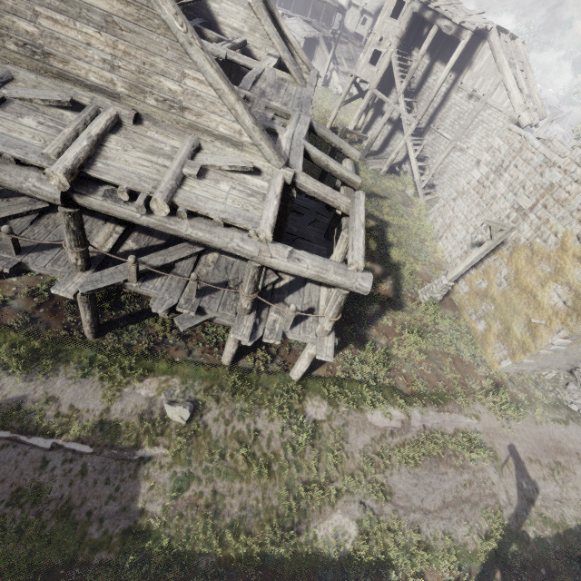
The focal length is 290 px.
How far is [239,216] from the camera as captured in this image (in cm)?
657

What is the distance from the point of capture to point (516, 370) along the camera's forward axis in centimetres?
1353

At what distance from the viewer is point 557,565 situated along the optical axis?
29.4 feet

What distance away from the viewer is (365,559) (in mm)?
7645

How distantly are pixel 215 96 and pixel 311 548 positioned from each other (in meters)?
11.4

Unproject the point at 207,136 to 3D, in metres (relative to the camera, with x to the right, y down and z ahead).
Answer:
(-2.08, -3.85, 7.27)

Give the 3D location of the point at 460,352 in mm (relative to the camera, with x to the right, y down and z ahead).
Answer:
(7878, 2878, 13445)

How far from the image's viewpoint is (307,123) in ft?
34.0

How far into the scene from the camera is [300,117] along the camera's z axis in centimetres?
1058

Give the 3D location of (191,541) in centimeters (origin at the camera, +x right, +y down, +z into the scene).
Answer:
(-237, 598, 692)

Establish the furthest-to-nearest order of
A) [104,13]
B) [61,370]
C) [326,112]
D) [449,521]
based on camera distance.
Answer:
[326,112]
[449,521]
[61,370]
[104,13]

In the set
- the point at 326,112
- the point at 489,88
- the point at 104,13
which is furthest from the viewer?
the point at 326,112

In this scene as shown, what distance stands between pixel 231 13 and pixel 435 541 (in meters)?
24.8

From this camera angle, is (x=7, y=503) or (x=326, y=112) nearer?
(x=7, y=503)

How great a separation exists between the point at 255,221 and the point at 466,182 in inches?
645

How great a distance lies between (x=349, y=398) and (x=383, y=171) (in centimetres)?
2033

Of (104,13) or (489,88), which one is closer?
(104,13)

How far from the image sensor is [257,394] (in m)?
9.54

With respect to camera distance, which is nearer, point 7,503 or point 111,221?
point 7,503

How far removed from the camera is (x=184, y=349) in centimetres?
993

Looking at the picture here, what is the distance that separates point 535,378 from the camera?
539 inches

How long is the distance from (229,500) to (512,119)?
25992mm

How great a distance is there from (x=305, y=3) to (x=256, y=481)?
55.1 metres
